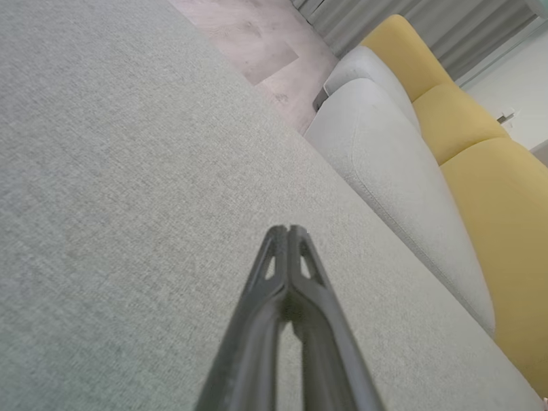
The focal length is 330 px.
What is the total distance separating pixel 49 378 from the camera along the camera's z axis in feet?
0.349

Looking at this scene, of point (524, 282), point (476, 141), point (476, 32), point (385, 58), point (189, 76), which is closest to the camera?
point (189, 76)

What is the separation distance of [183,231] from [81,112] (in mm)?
82

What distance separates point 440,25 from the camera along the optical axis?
296.3 centimetres

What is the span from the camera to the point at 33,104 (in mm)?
159

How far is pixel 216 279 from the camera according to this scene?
17.4 centimetres

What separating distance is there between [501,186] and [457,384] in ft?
3.603

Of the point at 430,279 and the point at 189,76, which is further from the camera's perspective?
the point at 430,279

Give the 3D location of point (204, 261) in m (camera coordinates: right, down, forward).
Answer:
(-0.037, 0.029, 0.175)

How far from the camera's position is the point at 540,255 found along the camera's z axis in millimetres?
831

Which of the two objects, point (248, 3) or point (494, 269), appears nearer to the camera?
point (494, 269)

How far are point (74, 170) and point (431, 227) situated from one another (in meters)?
0.682

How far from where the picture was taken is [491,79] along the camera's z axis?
2569 millimetres

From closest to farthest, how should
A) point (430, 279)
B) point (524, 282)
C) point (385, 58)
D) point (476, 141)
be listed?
point (430, 279), point (524, 282), point (476, 141), point (385, 58)

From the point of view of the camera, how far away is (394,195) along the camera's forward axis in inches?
25.26

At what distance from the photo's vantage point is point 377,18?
10.010 ft

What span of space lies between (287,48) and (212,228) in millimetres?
2107

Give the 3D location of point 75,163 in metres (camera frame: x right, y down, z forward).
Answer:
(-0.093, -0.020, 0.157)

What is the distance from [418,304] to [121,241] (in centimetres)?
29.6

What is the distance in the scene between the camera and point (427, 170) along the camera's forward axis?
975mm

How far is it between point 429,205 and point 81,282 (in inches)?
29.27

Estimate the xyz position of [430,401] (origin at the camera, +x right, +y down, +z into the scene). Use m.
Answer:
(0.121, 0.152, 0.246)

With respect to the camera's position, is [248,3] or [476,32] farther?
[476,32]
